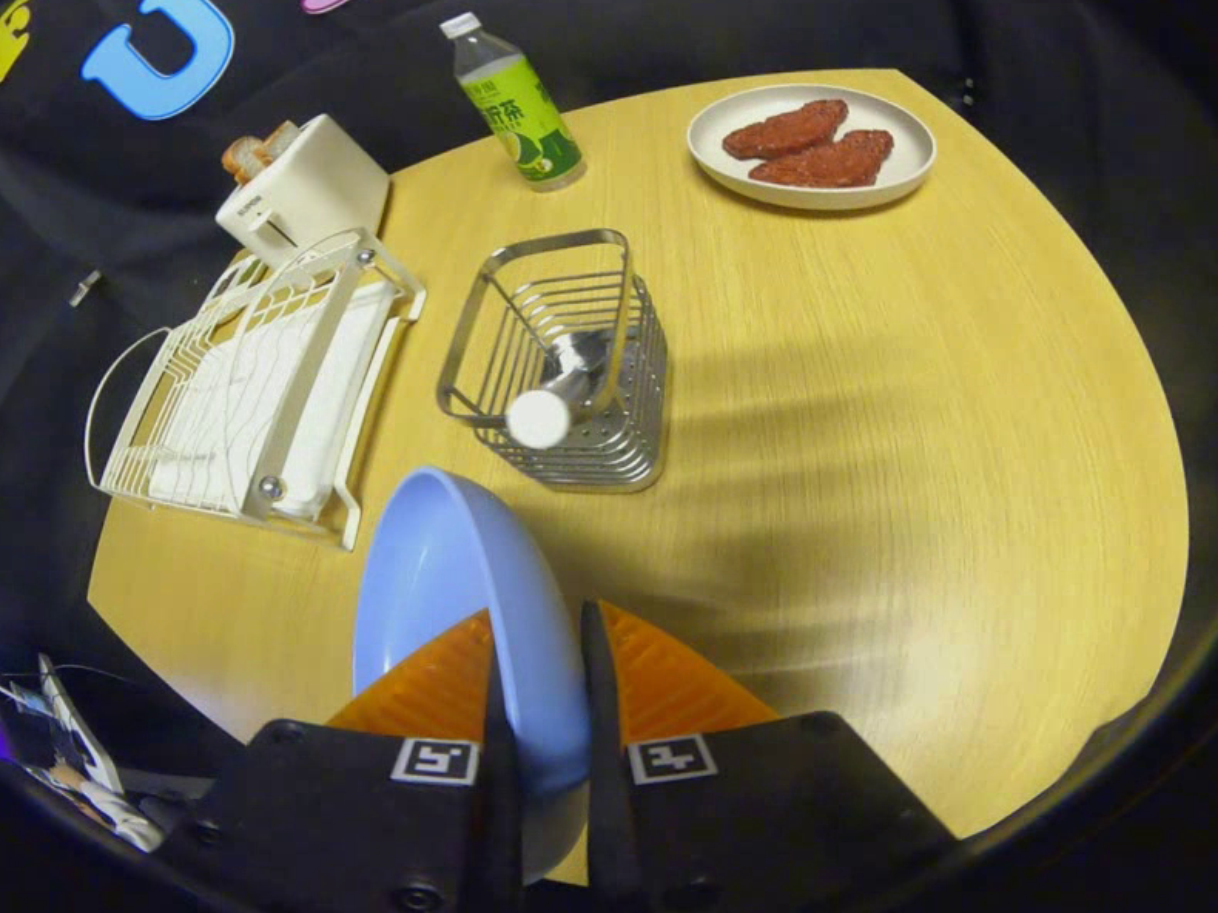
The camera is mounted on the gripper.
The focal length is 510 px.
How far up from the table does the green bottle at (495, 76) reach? It's 19.9 cm tall.
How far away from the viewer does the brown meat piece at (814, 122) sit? I'd say 31.1 cm.
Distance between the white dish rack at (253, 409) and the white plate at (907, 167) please My estimate is 60.1 cm.
